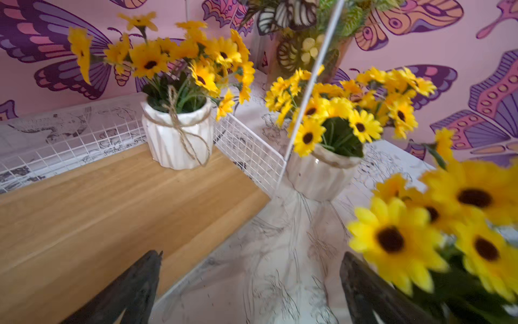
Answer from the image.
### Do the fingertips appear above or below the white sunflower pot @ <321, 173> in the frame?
below

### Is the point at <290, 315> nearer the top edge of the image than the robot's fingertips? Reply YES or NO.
NO

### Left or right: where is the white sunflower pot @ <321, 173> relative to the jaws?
right

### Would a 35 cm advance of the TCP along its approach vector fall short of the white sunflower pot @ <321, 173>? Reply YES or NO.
NO

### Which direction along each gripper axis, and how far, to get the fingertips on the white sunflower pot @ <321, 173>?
9.4 cm to the right / 3.9 cm down / 14.6 cm forward

